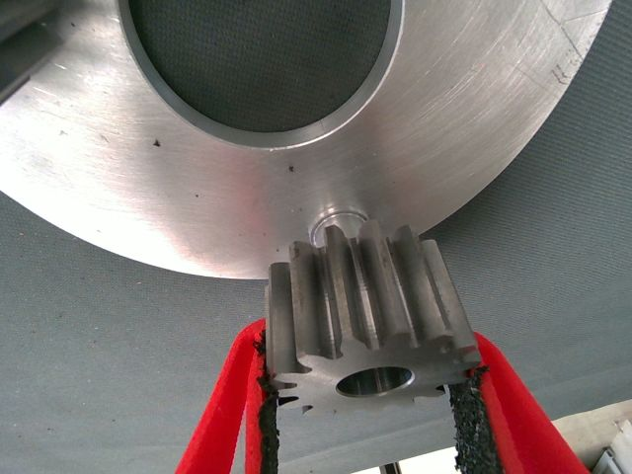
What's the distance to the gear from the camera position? approximately 6.6 centimeters
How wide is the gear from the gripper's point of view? approximately 3.6 centimeters
